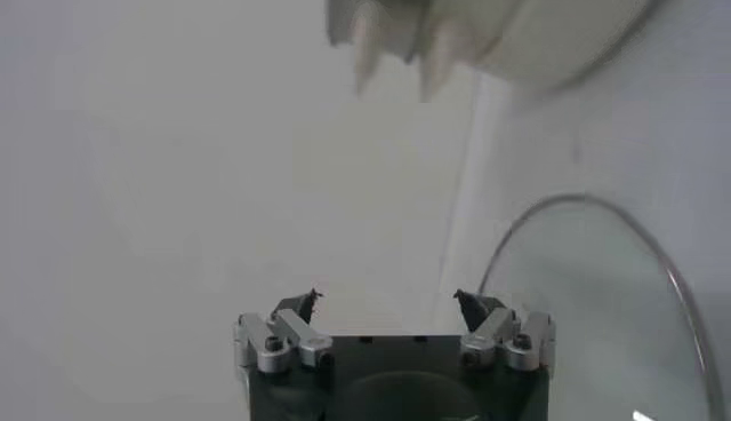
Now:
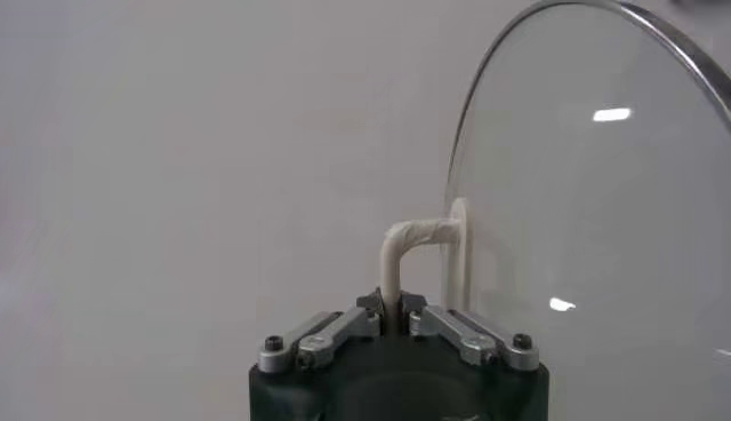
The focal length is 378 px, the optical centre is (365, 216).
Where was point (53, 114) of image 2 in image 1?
out of view
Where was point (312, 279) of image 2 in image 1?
[60, 200]
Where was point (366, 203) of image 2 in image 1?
[131, 135]
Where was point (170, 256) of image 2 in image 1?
out of view
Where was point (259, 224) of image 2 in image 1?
[3, 136]
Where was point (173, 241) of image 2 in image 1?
out of view
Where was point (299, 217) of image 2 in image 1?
[55, 137]
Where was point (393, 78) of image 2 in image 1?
[177, 28]
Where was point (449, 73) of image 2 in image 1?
[228, 38]
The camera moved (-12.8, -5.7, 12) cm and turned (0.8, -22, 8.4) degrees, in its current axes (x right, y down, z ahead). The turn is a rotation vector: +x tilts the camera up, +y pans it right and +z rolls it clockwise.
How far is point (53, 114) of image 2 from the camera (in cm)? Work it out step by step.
Same point in image 1: out of view, so can't triangulate
Depth ≈ 65.0 cm
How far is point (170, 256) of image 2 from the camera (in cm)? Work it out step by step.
Same point in image 1: out of view, so can't triangulate
Depth ≈ 59.4 cm
